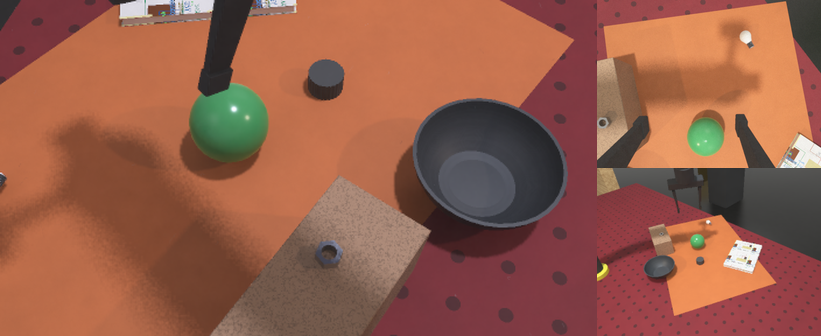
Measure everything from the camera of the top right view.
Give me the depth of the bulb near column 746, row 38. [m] 0.331 m
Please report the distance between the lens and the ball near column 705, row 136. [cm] 27.1 cm
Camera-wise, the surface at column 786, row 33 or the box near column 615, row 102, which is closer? the box near column 615, row 102
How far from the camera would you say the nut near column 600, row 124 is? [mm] 257 mm
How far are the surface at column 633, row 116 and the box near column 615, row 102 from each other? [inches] 1.7 in
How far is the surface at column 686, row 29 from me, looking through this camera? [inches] 13.8 in
